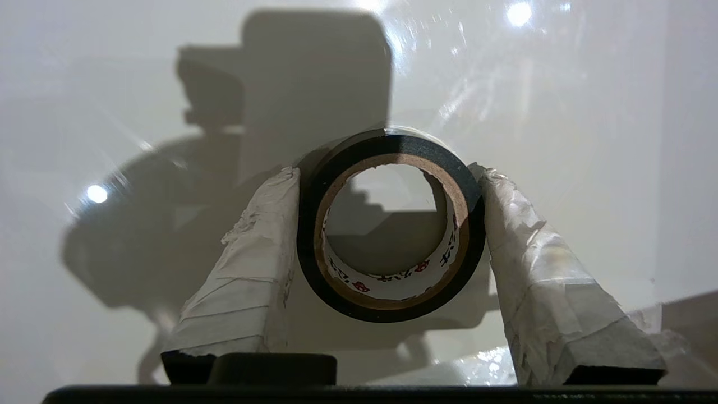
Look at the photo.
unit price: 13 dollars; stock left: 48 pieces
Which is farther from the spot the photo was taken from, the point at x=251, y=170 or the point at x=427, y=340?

The point at x=427, y=340.

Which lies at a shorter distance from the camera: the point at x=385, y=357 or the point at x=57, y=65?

The point at x=57, y=65.

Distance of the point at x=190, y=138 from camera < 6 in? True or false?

False.

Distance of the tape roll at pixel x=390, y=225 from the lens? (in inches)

13.4 in.

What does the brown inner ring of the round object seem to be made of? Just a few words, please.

Probably cardboard

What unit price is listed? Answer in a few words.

13 dollars

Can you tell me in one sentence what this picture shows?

Two gripper fingers wrapped in white material are positioned on either side of a roll of black tape on a shiny, pale surface, with dark shadows cast across it.

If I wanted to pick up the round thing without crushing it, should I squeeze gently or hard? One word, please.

Gently

